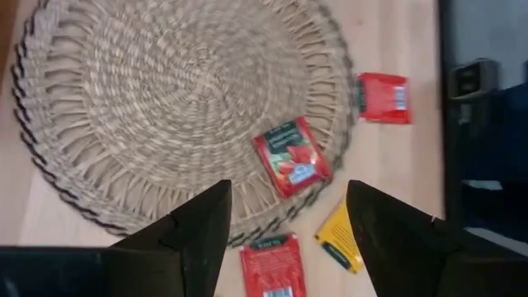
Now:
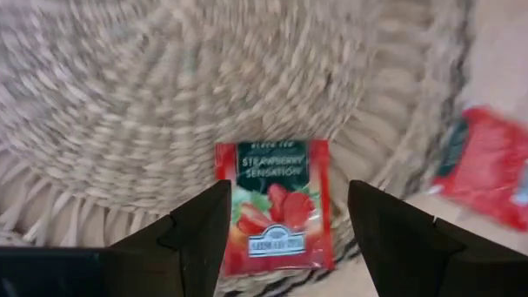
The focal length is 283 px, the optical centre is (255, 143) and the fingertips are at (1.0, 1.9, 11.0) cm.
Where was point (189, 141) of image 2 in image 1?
[239, 143]
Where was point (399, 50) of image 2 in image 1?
[316, 60]
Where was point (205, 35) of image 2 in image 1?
[224, 89]
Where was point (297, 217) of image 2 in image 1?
[306, 157]
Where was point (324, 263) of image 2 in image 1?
[328, 175]
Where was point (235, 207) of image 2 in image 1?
[274, 164]
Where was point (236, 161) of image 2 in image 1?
[266, 143]
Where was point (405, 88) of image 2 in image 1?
[326, 77]
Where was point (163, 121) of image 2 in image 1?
[222, 139]
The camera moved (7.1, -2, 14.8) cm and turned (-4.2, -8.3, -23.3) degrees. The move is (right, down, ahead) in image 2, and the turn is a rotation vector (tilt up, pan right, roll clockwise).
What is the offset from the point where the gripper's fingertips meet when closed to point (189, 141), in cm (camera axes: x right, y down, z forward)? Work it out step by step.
In image 1: (239, 143)
Lens distortion: small
Corrected for the turn = (239, 143) rotated by (4.2, 8.3, 23.3) degrees = (284, 125)
Parallax in x = 284 - 189 = 95 px
Pixels from centre = 284 - 255 = 29 px
Depth = (focal length * move right - pixels from centre * move ahead) / parallax = (283 * 7.1 - 29 * 14.8) / 95 = (2009.3 - 429.2) / 95 = 1580.1 / 95 = 16.6 cm
Right of the camera = (x - centre x) * depth / focal length = (189 - 255) * 16.6 / 283 = -3.9 cm
Down from the camera = (y - centre y) * depth / focal length = (141 - 143) * 16.6 / 283 = -0.1 cm
From the fingertips = (right, down, depth) - fingertips = (-3.9, -0.1, 16.6) - (1.0, 1.9, 11.0) = (-4.9, -2.0, 5.6) cm
Between the fingers? no
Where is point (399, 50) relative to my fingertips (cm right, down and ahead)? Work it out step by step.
In image 1: (316, 60)
Lens distortion: small
Corrected for the turn = (316, 60) rotated by (4.2, 8.3, 23.3) degrees = (396, 75)
Parallax in y = 75 - 50 = 25 px
Pixels from centre = 75 - 143 = -68 px
Depth = (focal length * move down - pixels from centre * move ahead) / parallax = (283 * (-2) - (-68) * 14.8) / 25 = (-566 - (-1006.4)) / 25 = 440.4 / 25 = 17.6 cm
Right of the camera = (x - centre x) * depth / focal length = (399 - 255) * 17.6 / 283 = 9.0 cm
Down from the camera = (y - centre y) * depth / focal length = (50 - 143) * 17.6 / 283 = -5.8 cm
From the fingertips = (right, down, depth) - fingertips = (9.0, -5.8, 17.6) - (1.0, 1.9, 11.0) = (8.0, -7.7, 6.6) cm
Between the fingers? no
